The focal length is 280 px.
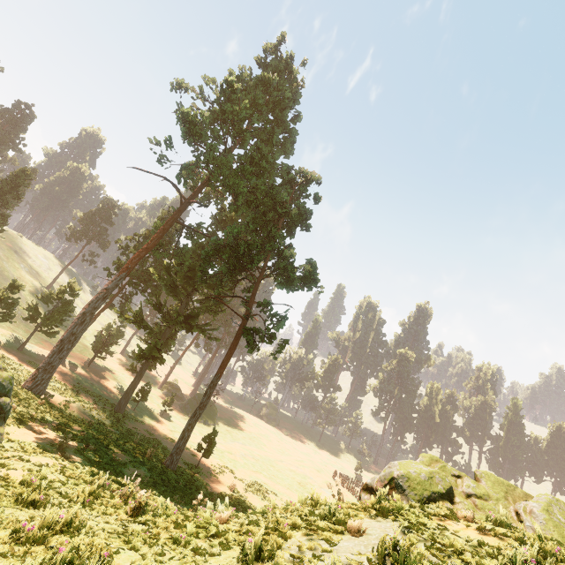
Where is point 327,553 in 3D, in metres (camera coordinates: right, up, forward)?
(0.75, -4.56, 4.75)

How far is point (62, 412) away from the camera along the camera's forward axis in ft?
67.1

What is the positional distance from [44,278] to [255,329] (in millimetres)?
68875

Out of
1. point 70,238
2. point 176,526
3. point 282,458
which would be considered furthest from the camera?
point 70,238

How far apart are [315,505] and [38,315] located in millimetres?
35627

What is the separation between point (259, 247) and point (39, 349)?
3224 centimetres

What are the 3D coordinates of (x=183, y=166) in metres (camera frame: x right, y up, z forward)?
(-8.00, 9.36, 22.77)

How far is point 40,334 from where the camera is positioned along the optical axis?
147 ft

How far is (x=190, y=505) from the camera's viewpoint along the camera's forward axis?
1606 centimetres

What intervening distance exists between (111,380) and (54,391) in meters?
18.0

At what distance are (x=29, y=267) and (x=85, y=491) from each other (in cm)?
7479

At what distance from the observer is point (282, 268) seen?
23.0 m

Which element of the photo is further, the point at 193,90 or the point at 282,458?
the point at 282,458

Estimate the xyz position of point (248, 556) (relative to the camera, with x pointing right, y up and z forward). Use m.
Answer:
(-0.56, -4.54, 4.68)

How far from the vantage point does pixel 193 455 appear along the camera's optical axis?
30094 millimetres

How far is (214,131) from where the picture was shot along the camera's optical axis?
26.7 metres

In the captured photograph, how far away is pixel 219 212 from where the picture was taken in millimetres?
35594

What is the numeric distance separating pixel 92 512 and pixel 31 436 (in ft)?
33.0

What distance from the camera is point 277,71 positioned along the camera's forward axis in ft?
98.8

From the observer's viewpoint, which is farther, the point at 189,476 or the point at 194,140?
the point at 194,140

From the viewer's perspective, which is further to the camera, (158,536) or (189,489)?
(189,489)

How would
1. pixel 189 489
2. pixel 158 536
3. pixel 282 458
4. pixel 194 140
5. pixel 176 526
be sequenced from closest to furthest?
pixel 158 536
pixel 176 526
pixel 189 489
pixel 194 140
pixel 282 458

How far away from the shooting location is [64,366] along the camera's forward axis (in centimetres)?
3469
